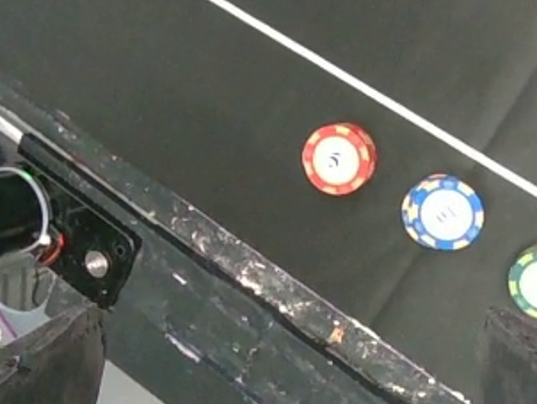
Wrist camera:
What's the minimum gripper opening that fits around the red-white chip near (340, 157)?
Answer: around 4.3 cm
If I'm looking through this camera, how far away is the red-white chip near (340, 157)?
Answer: around 40.2 cm
